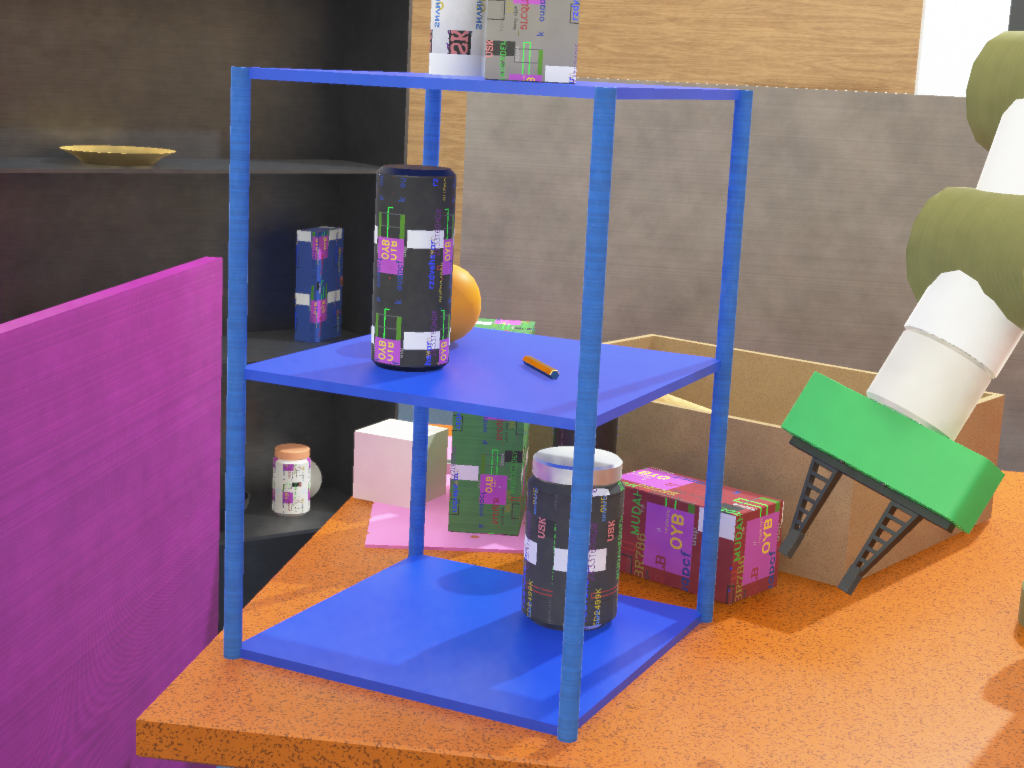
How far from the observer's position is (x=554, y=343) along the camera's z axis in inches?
46.93

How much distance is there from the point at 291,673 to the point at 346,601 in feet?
0.43

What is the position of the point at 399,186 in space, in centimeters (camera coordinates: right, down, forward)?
(-7.3, -12.8, 103.0)

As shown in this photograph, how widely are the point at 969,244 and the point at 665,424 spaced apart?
42.8 centimetres

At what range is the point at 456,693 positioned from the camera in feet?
3.35

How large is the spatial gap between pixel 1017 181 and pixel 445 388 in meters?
0.39

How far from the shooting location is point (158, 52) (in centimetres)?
241.3

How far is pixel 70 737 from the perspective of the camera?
148.6cm

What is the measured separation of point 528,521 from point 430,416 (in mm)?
3471

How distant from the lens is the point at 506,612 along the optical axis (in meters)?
1.18

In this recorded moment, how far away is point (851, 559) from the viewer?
50.66 inches

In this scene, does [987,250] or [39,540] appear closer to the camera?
[987,250]

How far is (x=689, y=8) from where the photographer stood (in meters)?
4.55

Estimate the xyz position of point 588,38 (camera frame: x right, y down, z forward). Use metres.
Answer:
(0.223, -1.006, 4.621)

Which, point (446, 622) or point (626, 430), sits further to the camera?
point (626, 430)

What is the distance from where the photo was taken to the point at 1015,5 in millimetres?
3337

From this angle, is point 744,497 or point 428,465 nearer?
point 744,497
